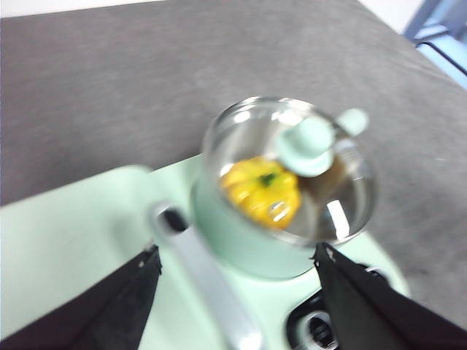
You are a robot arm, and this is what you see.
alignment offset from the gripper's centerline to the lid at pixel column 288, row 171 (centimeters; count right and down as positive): [4.2, 2.7]
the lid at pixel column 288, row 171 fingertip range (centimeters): 17.2
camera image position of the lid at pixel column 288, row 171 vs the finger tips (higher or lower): higher
